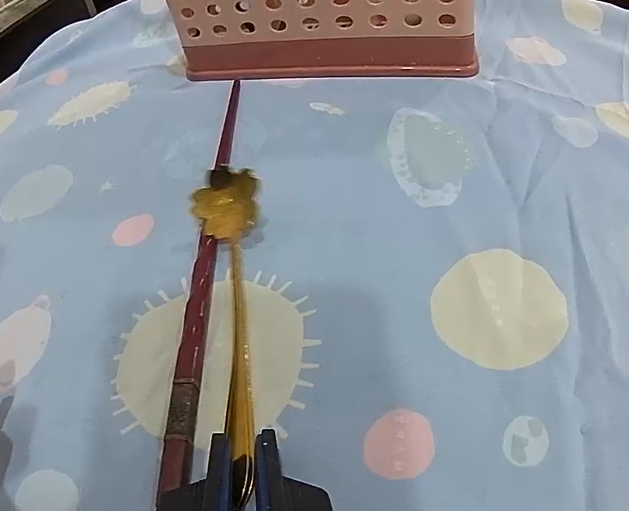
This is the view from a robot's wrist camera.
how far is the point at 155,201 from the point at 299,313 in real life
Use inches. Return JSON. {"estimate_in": 3.7}
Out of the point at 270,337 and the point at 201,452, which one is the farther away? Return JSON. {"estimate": "point at 270,337"}
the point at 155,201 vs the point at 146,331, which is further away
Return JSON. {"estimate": "point at 155,201"}
